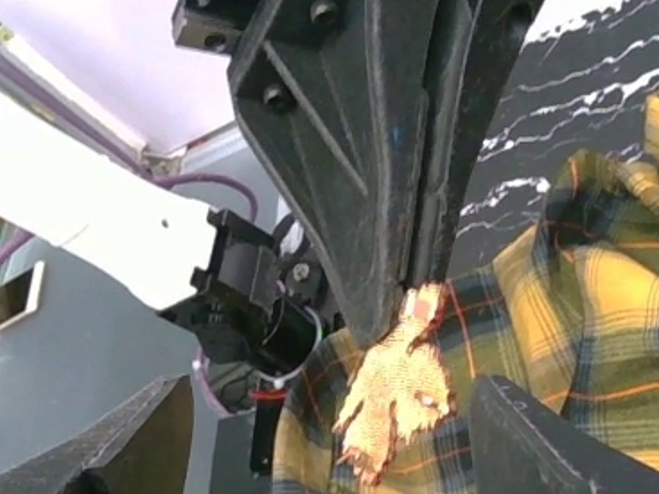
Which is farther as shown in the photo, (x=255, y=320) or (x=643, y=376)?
(x=255, y=320)

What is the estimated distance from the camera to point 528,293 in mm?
474

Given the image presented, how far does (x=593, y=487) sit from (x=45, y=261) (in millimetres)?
950

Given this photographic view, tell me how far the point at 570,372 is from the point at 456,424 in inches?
3.60

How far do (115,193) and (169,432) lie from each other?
1.219 ft

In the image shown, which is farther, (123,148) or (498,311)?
(123,148)

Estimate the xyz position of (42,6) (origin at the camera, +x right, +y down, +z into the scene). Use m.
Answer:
(-0.276, -0.231, 0.761)

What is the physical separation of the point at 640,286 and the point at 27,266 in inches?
30.29

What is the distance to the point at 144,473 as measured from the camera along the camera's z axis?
11.2 centimetres

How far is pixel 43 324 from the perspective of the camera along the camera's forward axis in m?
0.885

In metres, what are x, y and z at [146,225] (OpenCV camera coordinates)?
(-0.114, -0.013, 0.489)

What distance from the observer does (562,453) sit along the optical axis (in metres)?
0.097

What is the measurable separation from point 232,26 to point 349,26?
3.3 cm

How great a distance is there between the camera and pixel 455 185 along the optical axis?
18.0 cm

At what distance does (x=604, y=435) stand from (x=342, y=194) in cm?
29.5

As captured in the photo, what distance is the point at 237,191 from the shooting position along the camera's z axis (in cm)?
80.1

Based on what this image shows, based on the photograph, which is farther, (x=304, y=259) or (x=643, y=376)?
(x=304, y=259)

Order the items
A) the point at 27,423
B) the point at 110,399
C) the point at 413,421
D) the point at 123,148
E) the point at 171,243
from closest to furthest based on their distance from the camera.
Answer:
1. the point at 413,421
2. the point at 171,243
3. the point at 110,399
4. the point at 27,423
5. the point at 123,148

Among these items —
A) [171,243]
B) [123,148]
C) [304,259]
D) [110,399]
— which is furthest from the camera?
[123,148]

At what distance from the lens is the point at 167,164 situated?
902 millimetres

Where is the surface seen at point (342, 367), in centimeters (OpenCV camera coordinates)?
(0.9, 8.9, 57.3)

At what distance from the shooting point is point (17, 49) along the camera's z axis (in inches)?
31.36

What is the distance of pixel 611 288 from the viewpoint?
1.452ft
